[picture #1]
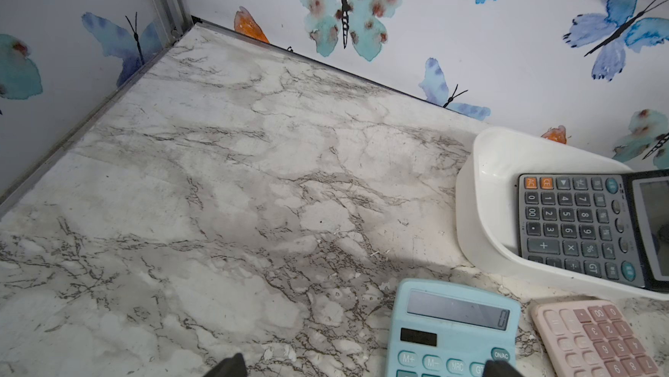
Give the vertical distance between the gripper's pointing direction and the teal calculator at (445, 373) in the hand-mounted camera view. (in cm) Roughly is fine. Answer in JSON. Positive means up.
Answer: {"up_cm": -11}
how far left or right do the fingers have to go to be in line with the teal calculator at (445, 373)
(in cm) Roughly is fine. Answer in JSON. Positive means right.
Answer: {"right_cm": 7}
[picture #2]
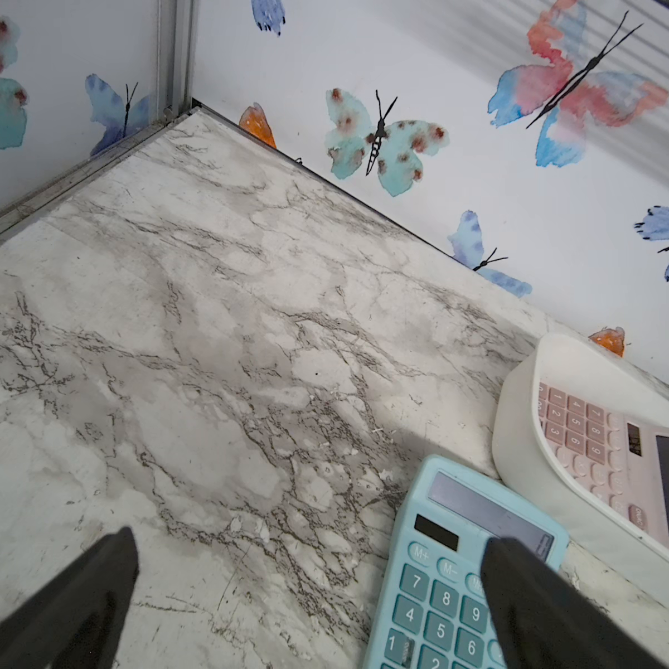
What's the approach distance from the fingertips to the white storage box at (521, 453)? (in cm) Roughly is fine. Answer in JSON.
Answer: {"estimate_cm": 16}
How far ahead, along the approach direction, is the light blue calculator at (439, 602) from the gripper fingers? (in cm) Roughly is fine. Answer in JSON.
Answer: {"estimate_cm": 8}
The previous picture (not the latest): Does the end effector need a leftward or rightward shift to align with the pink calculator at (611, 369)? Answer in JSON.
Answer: {"estimate": "right"}
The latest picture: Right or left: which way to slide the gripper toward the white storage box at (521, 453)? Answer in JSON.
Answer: {"estimate": "right"}
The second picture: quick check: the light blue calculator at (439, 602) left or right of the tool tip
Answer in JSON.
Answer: {"estimate": "right"}
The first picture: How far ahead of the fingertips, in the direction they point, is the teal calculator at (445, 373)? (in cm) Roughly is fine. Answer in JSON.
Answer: {"estimate_cm": 8}
